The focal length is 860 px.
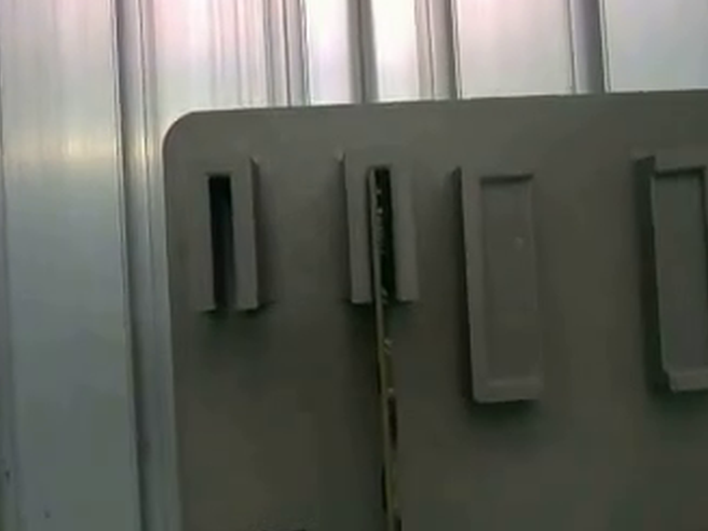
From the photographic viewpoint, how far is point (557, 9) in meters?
0.23

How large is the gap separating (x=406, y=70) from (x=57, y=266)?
0.10 m

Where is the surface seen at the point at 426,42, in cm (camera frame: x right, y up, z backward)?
(1.9, 5.9, -22.5)

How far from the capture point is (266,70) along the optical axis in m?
0.22

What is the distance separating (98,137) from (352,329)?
8.3 centimetres

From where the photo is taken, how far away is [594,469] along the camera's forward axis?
0.22 meters

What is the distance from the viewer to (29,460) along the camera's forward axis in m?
0.22

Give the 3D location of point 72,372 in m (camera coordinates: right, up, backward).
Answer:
(-0.073, -0.027, -0.219)

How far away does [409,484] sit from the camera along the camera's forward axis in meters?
0.22

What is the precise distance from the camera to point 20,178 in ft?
0.72

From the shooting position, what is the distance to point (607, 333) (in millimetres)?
218

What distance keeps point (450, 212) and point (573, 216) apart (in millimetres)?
31

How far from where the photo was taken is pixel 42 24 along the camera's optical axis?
0.720 feet

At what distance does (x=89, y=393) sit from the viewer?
21.9 cm

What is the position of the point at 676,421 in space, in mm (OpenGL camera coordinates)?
(81, -39, -219)

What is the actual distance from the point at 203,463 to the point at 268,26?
114mm

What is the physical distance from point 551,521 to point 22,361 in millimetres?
140

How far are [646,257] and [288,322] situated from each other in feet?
0.30
